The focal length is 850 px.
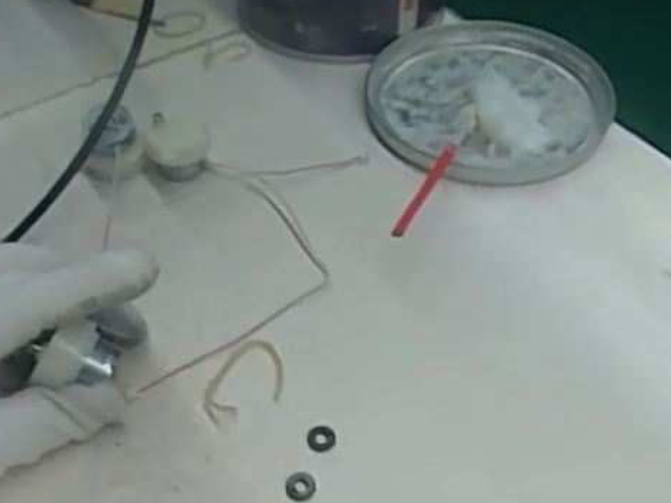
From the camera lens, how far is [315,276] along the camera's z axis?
1.225ft

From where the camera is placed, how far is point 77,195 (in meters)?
0.41

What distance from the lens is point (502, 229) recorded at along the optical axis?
15.57 inches

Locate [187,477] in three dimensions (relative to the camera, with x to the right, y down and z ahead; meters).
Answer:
(-0.054, 0.082, 0.313)

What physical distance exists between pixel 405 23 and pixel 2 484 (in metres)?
0.32

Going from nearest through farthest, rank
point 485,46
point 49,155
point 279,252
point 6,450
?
point 6,450 → point 279,252 → point 49,155 → point 485,46

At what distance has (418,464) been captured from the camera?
1.033 feet

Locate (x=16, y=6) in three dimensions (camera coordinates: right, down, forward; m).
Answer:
(-0.198, -0.153, 0.532)

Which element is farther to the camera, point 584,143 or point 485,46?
point 485,46

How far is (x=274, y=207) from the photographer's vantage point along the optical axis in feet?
1.32

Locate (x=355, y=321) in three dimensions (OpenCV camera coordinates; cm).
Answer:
(0.8, 2.9, 35.5)

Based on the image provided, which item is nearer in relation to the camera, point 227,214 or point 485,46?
point 227,214

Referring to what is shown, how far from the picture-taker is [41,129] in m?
0.43

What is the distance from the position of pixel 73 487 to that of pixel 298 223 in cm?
15.1

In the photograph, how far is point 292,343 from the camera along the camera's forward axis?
1.161ft

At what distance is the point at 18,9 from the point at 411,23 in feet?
0.81

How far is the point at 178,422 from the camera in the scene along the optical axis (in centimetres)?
32.5

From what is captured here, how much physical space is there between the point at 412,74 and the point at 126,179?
0.17 metres

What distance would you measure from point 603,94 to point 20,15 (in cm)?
35.2

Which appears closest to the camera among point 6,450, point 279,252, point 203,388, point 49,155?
point 6,450

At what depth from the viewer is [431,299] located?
1.189 feet

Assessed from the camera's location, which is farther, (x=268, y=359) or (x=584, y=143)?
(x=584, y=143)

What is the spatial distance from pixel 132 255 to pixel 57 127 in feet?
0.46
